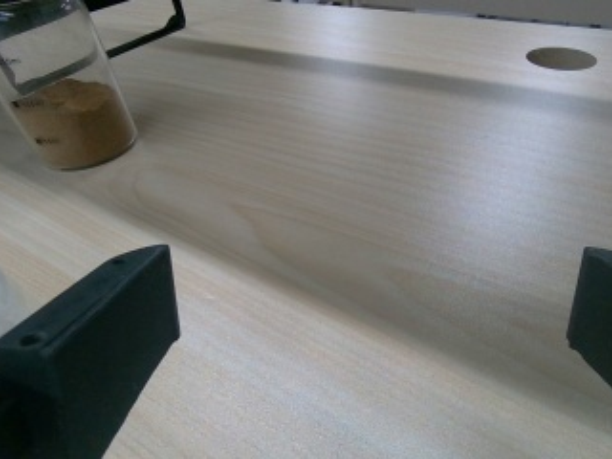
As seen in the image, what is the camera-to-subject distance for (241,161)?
0.982ft

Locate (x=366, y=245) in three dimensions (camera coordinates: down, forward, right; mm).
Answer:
(9, 226, 33)

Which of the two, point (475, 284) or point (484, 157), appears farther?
point (484, 157)

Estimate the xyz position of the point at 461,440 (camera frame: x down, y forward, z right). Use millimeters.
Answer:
(79, 151, 58)

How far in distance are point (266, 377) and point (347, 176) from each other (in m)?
0.143

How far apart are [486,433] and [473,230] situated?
0.111 meters

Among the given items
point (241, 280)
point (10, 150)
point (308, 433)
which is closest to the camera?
point (308, 433)

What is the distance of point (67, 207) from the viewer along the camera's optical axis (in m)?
0.287

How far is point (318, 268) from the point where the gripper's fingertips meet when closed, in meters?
0.108

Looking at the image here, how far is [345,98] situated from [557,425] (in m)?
0.287

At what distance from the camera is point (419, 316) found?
0.626 ft

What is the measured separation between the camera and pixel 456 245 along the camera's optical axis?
0.221 m

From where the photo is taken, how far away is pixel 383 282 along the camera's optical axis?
0.207 metres

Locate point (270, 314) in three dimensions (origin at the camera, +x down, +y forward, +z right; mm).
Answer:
(41, 201, -17)

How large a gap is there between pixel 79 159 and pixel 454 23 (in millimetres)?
421

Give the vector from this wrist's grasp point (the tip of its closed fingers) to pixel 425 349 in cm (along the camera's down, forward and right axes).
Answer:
(4.6, 6.7, 3.6)

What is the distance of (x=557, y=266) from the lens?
0.664ft

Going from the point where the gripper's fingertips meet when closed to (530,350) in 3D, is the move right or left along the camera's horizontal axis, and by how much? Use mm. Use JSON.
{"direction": "right", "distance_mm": 80}

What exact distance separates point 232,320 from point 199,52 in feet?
1.241

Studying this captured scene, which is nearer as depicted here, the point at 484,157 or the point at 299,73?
the point at 484,157

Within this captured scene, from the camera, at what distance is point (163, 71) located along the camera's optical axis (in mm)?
446

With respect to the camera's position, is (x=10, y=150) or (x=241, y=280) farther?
(x=10, y=150)

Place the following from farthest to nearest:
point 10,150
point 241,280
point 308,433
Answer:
1. point 10,150
2. point 241,280
3. point 308,433

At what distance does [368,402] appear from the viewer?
16.6 centimetres

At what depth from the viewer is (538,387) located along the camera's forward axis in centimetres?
16.0

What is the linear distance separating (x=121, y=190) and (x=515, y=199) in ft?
0.844

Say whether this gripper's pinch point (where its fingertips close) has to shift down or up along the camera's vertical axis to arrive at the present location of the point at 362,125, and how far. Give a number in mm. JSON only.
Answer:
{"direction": "up", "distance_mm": 88}
